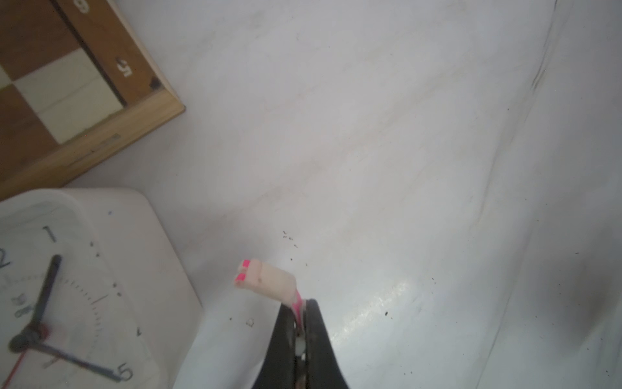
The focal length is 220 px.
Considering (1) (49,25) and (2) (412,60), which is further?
(2) (412,60)

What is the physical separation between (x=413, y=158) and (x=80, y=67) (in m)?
0.167

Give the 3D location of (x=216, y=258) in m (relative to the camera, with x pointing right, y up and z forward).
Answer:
(-0.049, -0.035, 0.118)

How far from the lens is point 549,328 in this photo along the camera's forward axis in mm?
164

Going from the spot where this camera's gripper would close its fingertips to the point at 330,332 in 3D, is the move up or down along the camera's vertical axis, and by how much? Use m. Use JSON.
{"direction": "down", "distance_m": 0.029}

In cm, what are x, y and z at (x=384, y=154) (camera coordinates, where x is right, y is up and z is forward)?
(4.8, 2.1, 13.6)

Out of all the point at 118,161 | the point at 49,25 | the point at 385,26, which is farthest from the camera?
the point at 385,26

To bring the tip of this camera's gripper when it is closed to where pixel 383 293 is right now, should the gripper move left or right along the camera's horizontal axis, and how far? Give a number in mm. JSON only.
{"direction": "right", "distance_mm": 47}

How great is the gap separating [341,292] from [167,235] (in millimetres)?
101

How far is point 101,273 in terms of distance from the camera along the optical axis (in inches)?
3.36

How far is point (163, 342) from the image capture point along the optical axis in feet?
0.298

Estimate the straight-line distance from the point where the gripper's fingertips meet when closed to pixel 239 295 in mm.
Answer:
45

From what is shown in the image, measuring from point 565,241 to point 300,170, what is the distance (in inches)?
8.37

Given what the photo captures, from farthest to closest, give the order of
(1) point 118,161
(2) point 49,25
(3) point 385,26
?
(3) point 385,26 → (1) point 118,161 → (2) point 49,25

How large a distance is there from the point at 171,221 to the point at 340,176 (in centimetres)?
9.5

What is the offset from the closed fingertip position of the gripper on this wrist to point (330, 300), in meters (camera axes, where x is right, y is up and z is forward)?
(0.013, -0.011, 0.035)

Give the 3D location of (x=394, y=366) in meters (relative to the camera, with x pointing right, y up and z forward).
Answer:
(0.055, -0.105, 0.138)

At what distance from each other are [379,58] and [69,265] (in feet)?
0.577

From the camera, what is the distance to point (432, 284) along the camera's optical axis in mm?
144

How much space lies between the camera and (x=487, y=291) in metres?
0.152

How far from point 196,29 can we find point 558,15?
26.0 centimetres

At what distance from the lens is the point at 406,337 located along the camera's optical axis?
14.0 cm

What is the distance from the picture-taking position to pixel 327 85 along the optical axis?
0.129 metres

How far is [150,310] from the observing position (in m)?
0.091

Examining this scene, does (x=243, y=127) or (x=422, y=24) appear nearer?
(x=243, y=127)

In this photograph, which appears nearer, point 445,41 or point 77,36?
point 77,36

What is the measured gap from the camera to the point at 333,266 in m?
0.130
